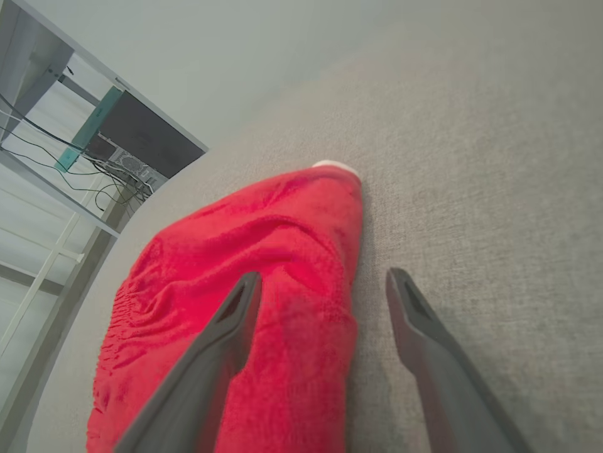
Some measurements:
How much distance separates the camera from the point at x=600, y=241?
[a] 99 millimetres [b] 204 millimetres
[a]
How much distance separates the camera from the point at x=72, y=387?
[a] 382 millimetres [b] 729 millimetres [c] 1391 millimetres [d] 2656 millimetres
[a]
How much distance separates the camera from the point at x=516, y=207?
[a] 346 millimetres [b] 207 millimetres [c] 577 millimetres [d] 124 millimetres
[d]
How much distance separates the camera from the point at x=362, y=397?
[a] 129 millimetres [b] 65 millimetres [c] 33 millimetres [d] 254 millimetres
[a]
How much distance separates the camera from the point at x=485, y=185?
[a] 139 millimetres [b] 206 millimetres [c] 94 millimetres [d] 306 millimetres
[a]
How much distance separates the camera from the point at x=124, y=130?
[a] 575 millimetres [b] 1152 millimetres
[b]
